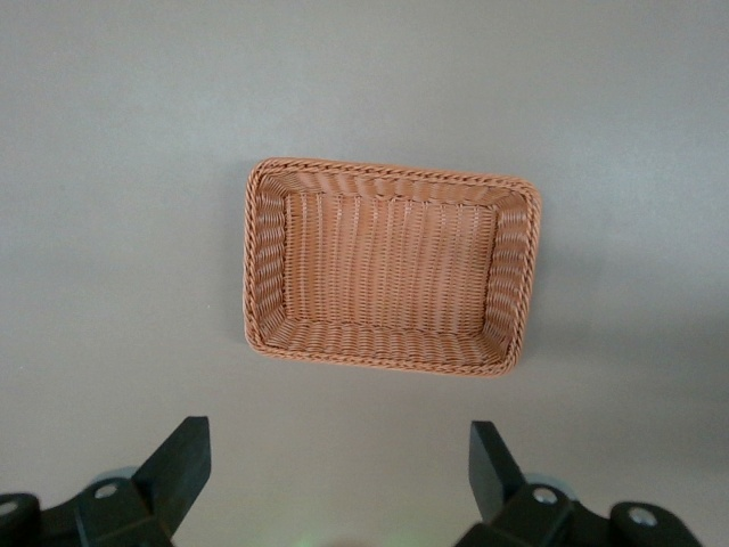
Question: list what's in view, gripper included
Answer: woven basket, two black gripper fingers, plain pale surface

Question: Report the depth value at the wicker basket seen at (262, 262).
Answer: roughly 552 mm

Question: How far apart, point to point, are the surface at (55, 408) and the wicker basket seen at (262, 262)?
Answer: roughly 409 mm

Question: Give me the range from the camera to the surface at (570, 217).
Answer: roughly 570 mm

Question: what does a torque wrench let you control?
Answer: how tightly a bolt is turned

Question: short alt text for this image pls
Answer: Empty wicker basket seen from above by a gripper

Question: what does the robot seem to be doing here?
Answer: possibly approaching an empty basket; task unclear

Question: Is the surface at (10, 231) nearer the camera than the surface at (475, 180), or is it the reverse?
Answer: the surface at (475, 180)

